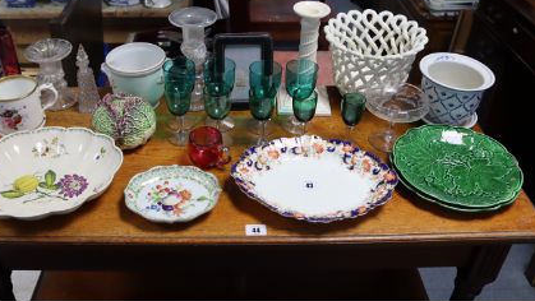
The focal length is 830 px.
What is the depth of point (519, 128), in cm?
217.7
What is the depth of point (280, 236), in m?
1.403
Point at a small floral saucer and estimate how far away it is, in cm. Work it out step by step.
Pixel: (173, 193)
Edge pixels: (125, 197), (220, 190)
Apparent size = √((220 − 125)² + (197 − 190)²) = 95 px
True size ≈ 16.8 cm
Depth = focal length × true size / apparent size = 830 × 16.8 / 95 = 146.8 cm
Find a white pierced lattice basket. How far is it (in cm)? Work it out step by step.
Pixel: (372, 49)
Edge pixels: (332, 58), (427, 38)
Apparent size = √((427 − 332)² + (58 − 38)²) = 97 px
True size ≈ 20.0 cm
Depth = focal length × true size / apparent size = 830 × 20.0 / 97 = 171.1 cm
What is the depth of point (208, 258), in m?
1.467
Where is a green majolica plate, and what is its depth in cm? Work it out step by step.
Pixel: (457, 166)
Edge pixels: (393, 148), (521, 185)
Apparent size = √((521 − 393)² + (185 − 148)²) = 133 px
True size ≈ 24.5 cm
Depth = focal length × true size / apparent size = 830 × 24.5 / 133 = 152.9 cm
